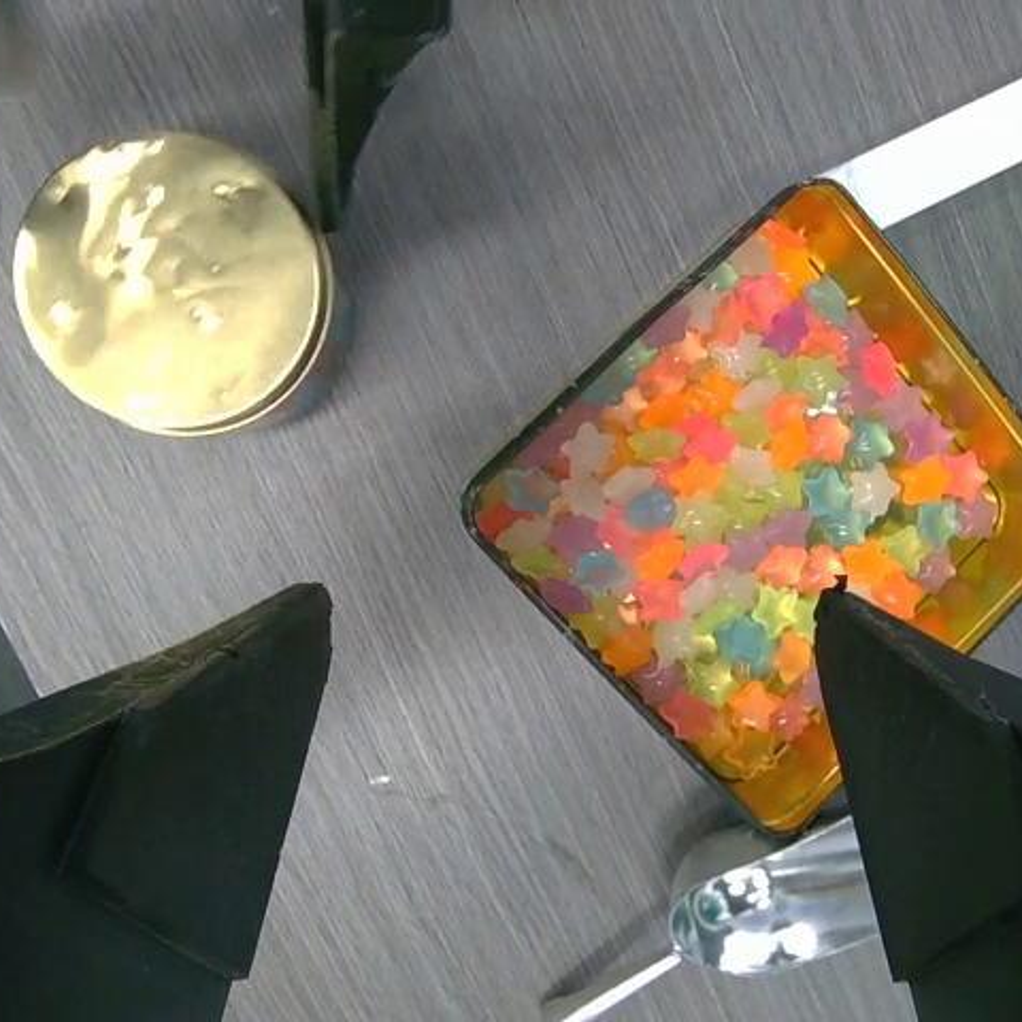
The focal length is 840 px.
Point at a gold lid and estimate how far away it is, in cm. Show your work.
Pixel: (171, 275)
Endpoints: (72, 162), (265, 403)
Apparent size = √((265 - 72)² + (403 - 162)²) = 309 px
Real size ≈ 8.0 cm
Distance = focal length × real size / apparent size = 840 × 8.0 / 309 = 21.7 cm
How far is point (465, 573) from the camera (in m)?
0.32
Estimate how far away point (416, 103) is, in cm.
30.3
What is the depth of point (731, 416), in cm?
32.0
